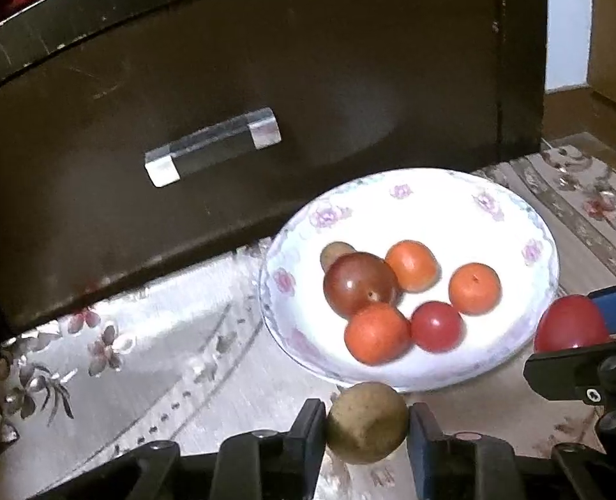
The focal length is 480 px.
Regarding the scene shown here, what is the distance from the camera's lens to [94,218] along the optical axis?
1.039 ft

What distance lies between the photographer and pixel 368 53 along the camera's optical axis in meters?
0.300

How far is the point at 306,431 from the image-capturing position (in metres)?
0.114

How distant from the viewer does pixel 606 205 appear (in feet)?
1.019

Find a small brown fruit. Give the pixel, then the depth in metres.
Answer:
(367, 432), 0.130 metres

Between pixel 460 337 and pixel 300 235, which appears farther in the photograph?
pixel 300 235

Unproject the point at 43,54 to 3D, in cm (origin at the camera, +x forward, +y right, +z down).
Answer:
(23.7, -16.1, -12.0)

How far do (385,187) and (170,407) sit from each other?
0.687 feet

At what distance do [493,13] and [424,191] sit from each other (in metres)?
0.146

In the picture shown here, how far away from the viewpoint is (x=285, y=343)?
252 millimetres

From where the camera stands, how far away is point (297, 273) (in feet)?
1.012

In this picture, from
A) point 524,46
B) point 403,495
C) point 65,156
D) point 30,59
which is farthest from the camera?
point 524,46

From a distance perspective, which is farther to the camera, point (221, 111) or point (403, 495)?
point (221, 111)

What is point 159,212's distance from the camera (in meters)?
0.331

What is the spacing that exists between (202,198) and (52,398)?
18.2 centimetres

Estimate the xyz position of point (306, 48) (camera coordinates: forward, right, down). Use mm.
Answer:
(289, -4, -131)

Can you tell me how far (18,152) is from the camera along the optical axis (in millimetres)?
269

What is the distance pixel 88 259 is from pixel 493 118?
0.335m
